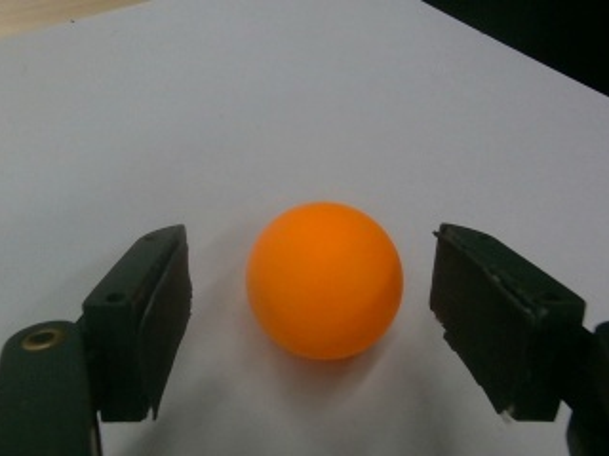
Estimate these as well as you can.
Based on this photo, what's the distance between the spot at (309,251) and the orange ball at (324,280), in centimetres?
0.7

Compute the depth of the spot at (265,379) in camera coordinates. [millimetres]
109

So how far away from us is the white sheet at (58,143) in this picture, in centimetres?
14.5

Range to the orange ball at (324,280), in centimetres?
9.3

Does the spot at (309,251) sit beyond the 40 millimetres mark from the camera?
yes

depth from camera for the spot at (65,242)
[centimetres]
12.1

